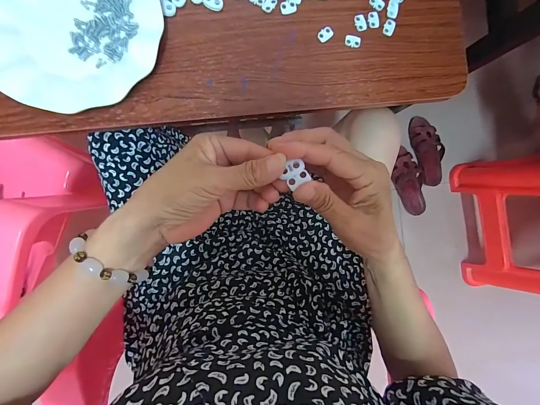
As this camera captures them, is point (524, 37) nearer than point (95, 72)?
No

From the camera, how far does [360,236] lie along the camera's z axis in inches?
9.26

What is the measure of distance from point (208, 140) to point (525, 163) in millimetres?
922

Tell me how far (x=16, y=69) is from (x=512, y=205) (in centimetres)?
141.4

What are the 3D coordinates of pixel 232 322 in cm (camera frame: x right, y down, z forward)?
(-4.2, 13.4, 31.7)

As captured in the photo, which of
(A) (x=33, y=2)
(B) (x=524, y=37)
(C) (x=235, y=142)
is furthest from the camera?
(B) (x=524, y=37)

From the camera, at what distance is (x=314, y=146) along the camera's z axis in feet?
0.72

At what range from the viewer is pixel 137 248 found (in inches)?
8.57

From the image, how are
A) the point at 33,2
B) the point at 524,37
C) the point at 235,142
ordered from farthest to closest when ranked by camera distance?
1. the point at 524,37
2. the point at 33,2
3. the point at 235,142

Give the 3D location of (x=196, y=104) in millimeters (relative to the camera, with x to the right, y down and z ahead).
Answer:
(-85, -114, 329)

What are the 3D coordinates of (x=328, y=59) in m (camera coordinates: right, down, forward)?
(0.070, -0.173, 0.343)

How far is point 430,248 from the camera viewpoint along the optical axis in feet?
3.36

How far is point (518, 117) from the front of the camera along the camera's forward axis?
1.16 metres

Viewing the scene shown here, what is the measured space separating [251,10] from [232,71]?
2.91 inches

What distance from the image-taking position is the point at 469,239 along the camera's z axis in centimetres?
95.5

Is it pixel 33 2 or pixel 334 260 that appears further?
pixel 334 260

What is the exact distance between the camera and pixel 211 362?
22.1cm

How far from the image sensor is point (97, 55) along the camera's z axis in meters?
0.31

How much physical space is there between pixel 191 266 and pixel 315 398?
0.921 ft

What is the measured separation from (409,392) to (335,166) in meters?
0.24

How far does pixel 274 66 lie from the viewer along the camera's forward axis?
33.5cm

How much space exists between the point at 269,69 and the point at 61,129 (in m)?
0.24

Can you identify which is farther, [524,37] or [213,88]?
[524,37]
